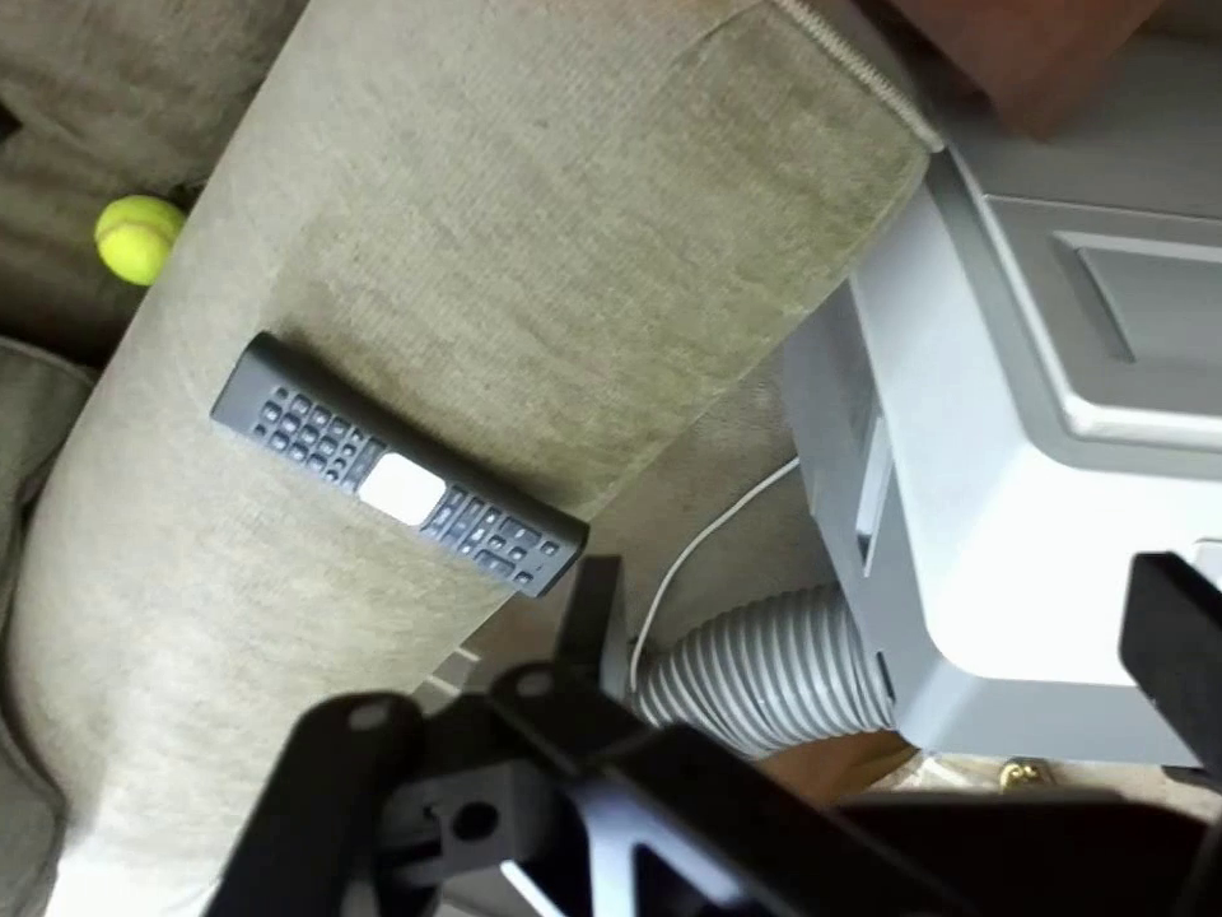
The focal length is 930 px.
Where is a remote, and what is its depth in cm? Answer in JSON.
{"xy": [298, 412], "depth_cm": 43.9}
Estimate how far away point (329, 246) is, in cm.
43.7
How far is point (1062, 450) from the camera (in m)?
0.362
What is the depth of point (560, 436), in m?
0.481
